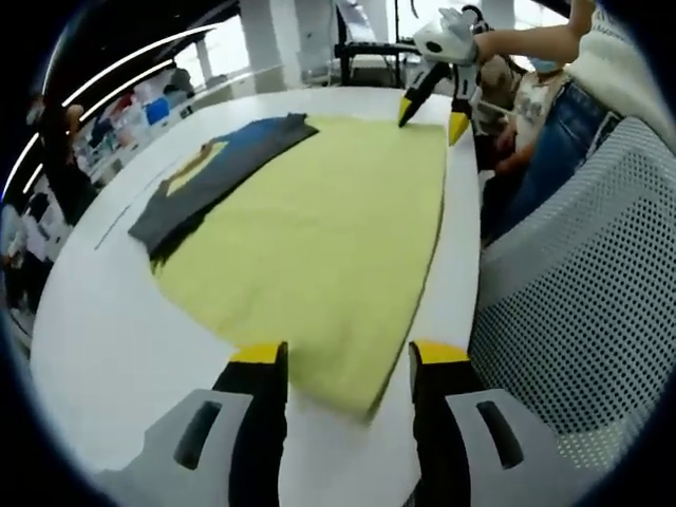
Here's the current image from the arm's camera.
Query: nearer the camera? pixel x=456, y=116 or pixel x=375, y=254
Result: pixel x=375, y=254
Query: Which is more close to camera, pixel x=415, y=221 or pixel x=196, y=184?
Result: pixel x=415, y=221
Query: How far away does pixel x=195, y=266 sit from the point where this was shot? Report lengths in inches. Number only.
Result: 6.8
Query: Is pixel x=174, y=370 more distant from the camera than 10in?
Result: no
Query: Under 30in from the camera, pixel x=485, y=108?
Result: no
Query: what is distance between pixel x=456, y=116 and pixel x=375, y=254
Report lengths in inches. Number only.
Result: 9.0
